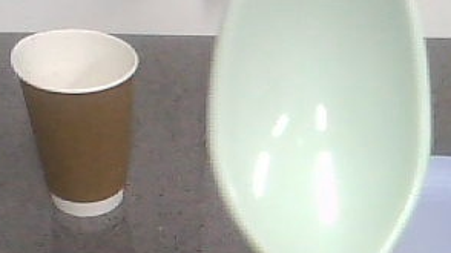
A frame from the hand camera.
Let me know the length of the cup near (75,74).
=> 0.148 metres
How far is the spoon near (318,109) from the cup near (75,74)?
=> 0.513 metres
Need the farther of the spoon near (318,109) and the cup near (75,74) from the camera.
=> the cup
